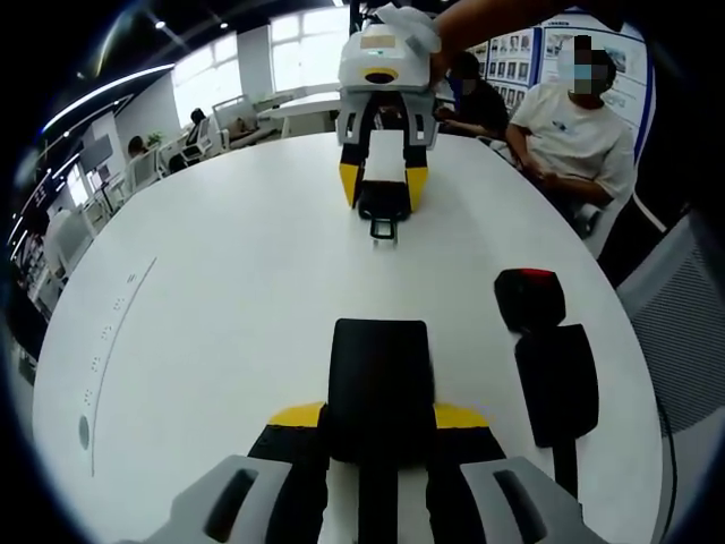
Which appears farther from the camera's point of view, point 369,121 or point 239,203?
point 239,203

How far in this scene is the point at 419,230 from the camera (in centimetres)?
22.6

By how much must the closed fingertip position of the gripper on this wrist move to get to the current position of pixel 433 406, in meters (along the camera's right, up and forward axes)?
(0.023, 0.007, -0.019)

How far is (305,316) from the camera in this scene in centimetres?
16.3

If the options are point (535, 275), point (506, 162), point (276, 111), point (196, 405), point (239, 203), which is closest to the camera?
point (196, 405)

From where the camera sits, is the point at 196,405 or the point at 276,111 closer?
the point at 196,405

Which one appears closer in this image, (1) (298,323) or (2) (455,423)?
(2) (455,423)

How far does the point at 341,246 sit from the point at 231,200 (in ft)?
0.712

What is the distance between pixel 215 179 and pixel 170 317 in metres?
0.343

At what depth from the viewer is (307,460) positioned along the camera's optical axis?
2.49 inches

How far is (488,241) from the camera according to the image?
218 mm

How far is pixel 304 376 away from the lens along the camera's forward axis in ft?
0.442

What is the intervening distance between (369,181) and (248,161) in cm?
34.5

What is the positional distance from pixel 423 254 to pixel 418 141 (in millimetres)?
118

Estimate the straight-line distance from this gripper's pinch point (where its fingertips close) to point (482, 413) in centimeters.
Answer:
6.2

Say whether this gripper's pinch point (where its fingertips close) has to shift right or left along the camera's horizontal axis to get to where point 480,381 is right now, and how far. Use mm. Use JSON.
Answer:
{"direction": "right", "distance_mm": 63}

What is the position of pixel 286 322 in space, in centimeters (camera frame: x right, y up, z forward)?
(-6.2, -2.2, 15.9)

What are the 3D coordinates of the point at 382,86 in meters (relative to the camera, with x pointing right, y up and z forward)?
(0.008, 0.200, 0.172)

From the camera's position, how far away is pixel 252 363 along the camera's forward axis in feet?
0.454

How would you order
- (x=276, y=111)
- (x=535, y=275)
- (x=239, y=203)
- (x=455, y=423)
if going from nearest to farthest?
1. (x=455, y=423)
2. (x=535, y=275)
3. (x=239, y=203)
4. (x=276, y=111)

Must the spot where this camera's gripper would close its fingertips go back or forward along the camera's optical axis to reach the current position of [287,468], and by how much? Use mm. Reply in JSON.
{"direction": "back", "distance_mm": 60}

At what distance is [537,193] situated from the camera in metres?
0.310

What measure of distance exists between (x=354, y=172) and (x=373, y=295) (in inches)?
5.47

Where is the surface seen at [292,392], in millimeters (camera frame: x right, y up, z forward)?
(-49, -61, 128)

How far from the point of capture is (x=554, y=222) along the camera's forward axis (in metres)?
0.255

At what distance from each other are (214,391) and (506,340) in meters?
0.204

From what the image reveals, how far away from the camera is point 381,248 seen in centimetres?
20.8
